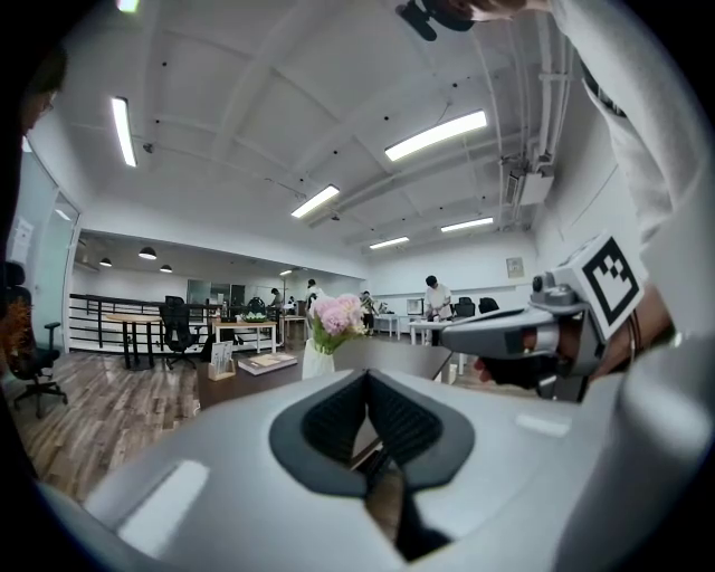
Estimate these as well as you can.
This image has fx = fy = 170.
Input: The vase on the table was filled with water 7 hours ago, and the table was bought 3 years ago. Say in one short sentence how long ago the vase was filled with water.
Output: The vase was filled with water 7 hours ago.
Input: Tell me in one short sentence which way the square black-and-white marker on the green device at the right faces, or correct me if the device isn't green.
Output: The device carrying the black-and-white marker is grey, not green.
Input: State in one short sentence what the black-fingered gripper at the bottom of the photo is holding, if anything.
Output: The gripper does not appear to be holding anything.
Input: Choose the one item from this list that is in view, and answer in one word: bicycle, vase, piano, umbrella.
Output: Vase
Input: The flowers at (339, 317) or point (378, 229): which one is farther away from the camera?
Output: point (378, 229)
